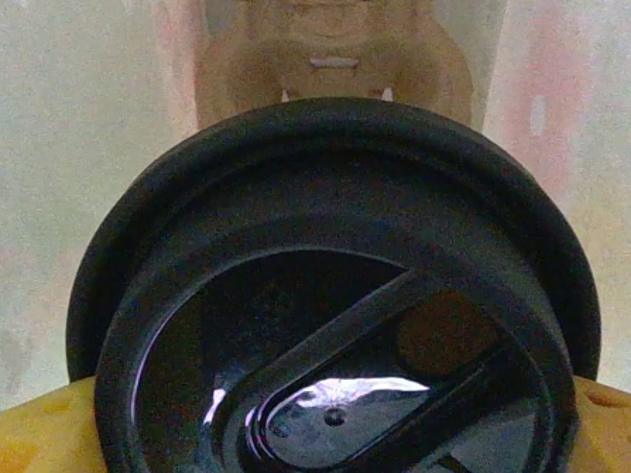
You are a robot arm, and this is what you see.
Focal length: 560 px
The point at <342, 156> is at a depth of eight centimetres.
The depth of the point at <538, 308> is eight centimetres.
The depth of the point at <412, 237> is seven centimetres.
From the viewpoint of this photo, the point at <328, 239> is seven centimetres away.
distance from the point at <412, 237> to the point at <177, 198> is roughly four centimetres
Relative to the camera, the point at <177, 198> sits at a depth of nine centimetres.
